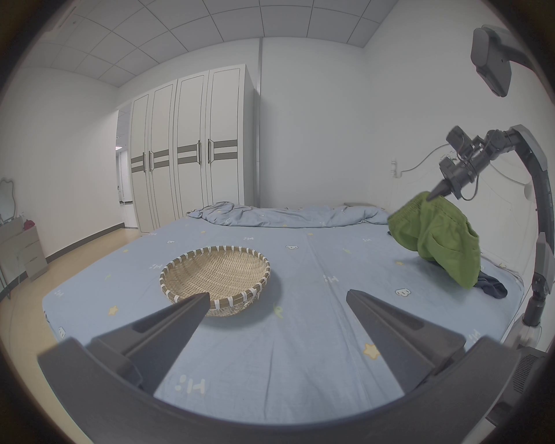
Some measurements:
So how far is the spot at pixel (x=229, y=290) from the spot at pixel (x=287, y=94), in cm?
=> About 215.8 centimeters, straight-line.
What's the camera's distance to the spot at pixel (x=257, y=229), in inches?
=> 34.3 inches or so.
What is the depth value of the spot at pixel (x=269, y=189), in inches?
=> 74.6 inches or so.
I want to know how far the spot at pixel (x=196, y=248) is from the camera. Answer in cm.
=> It's about 61.5 centimeters away.
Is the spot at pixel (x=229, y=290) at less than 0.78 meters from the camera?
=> Yes
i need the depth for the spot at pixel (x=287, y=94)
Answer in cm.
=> It's about 154.2 centimeters away.
